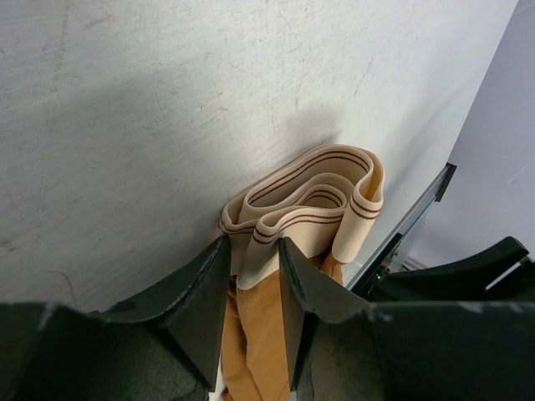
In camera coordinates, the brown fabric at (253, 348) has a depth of 18.9 cm.
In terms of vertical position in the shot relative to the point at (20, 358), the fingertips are further up.
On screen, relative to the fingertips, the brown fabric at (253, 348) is lower.
